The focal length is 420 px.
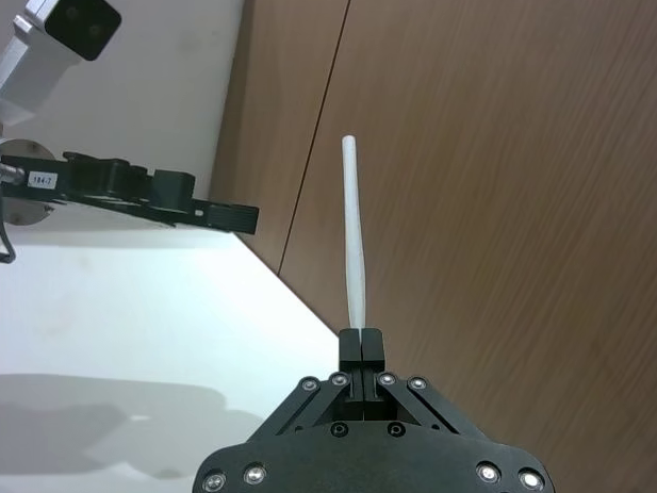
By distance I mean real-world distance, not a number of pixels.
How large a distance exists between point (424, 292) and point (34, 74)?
0.43 metres

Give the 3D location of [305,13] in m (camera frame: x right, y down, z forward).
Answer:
(-0.039, -0.386, 0.689)

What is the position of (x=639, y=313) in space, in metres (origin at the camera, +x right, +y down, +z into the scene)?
(0.259, 0.056, 0.342)

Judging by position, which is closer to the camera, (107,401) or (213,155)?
(107,401)

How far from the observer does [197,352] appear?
1.732 feet

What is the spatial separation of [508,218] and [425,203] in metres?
0.11

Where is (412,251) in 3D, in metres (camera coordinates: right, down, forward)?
(0.107, 0.007, 0.532)

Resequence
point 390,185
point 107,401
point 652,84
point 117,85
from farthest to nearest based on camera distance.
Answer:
1. point 117,85
2. point 390,185
3. point 107,401
4. point 652,84

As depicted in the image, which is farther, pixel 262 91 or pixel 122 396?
pixel 262 91

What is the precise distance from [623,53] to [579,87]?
0.04 metres

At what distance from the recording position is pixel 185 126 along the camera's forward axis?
88.4cm

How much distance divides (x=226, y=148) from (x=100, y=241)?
350 mm

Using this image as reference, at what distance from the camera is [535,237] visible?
41.0cm

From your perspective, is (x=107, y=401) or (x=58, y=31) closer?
(x=58, y=31)

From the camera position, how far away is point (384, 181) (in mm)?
567

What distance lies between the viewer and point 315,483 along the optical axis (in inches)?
3.63

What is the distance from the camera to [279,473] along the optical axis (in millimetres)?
95

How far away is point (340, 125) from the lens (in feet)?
2.08

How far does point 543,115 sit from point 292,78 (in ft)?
1.50

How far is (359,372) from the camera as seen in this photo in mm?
146

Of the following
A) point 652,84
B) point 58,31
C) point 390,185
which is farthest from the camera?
point 390,185

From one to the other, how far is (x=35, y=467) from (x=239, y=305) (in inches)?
13.05

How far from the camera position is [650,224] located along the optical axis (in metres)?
0.33
